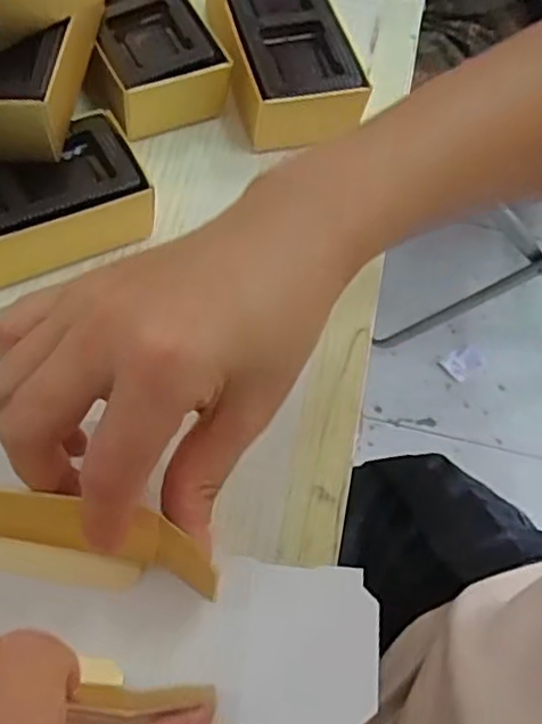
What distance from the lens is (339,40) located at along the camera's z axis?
380 mm

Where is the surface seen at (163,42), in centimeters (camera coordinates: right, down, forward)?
(-5.6, -15.9, 36.0)

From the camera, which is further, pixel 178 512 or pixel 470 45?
pixel 470 45

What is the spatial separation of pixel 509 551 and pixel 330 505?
217 mm

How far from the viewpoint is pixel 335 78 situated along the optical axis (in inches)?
14.29

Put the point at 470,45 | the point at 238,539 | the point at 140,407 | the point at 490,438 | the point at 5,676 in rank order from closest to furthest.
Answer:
the point at 5,676, the point at 140,407, the point at 238,539, the point at 470,45, the point at 490,438

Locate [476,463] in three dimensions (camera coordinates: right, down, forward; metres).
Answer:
(0.318, 0.165, 1.141)

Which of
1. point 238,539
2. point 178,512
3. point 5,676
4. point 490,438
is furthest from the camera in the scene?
point 490,438

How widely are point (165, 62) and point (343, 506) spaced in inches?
9.11

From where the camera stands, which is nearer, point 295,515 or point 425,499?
point 295,515

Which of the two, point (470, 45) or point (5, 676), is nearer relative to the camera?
point (5, 676)

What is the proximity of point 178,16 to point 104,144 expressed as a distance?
0.09m

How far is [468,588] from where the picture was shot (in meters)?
0.38

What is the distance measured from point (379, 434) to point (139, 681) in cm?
96.1

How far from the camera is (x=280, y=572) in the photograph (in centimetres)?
22.3

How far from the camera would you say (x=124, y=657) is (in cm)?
20.6

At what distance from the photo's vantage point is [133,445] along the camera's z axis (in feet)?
0.58

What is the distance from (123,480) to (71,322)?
0.05 meters

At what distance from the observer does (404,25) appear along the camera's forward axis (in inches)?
17.25

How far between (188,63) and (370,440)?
2.793 feet

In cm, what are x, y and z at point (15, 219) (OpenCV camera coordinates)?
(-10.9, -6.0, 28.8)

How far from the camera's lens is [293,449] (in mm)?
298

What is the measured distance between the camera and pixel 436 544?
43.7 cm
